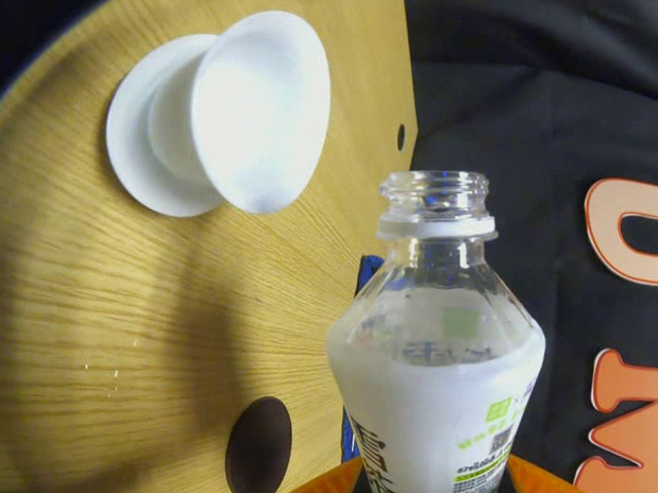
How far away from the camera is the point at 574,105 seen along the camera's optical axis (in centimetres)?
72.5

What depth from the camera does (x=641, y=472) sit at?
0.280 meters

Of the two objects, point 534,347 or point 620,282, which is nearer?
point 534,347

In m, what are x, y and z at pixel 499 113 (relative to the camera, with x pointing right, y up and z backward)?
(0.420, 0.437, -0.789)

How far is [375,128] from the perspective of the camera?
1.808 ft

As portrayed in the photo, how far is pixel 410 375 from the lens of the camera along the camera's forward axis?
0.208 ft

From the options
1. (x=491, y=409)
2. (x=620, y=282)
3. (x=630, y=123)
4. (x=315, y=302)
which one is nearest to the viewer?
(x=491, y=409)

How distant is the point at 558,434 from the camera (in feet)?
1.324

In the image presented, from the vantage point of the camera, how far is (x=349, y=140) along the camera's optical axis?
17.85 inches

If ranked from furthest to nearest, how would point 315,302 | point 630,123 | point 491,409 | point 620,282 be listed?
point 630,123
point 620,282
point 315,302
point 491,409

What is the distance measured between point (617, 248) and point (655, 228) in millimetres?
150

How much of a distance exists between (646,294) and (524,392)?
0.708 metres

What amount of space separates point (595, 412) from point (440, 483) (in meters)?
0.594

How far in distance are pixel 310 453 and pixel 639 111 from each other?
129.7 centimetres

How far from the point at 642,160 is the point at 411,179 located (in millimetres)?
986

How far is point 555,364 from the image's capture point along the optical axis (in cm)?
47.3

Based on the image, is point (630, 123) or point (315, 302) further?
point (630, 123)

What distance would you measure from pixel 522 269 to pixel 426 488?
628 millimetres

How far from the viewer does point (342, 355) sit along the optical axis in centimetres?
7.7

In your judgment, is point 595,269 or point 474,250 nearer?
point 474,250

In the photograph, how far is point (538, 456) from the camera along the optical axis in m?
0.398

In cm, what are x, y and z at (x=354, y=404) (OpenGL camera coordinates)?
(0.4, -4.3, -7.6)

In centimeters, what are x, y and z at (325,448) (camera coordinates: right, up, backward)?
(-2.5, -32.5, -41.7)
